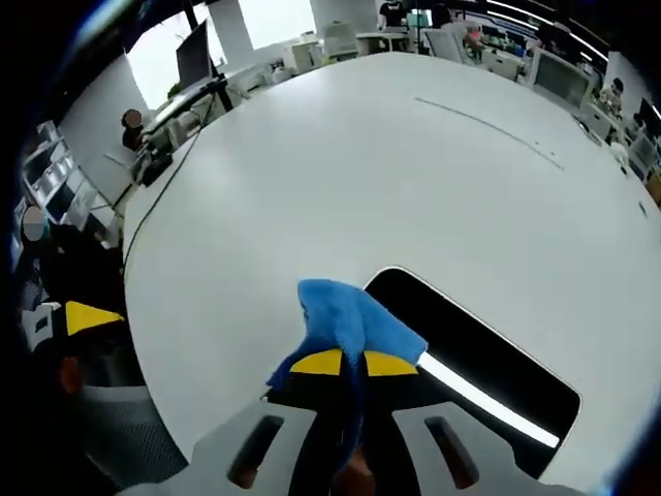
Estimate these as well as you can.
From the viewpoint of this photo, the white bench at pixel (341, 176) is 219 millimeters away.
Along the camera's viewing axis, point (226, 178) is 262 millimeters out.
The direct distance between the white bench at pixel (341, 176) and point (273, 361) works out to 184 millimeters.
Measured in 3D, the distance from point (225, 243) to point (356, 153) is 176 millimeters.
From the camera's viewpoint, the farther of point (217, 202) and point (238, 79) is point (238, 79).
